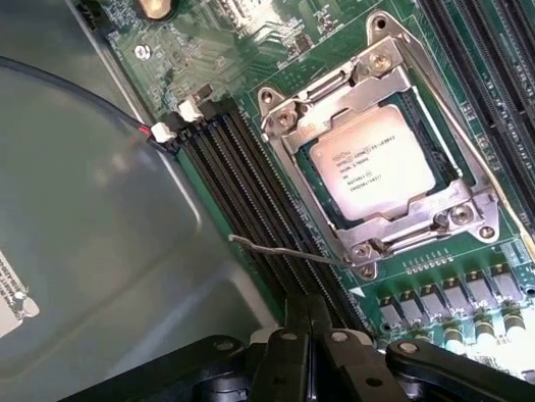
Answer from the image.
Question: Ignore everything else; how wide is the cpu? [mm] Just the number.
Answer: 43

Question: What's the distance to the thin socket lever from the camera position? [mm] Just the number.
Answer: 206

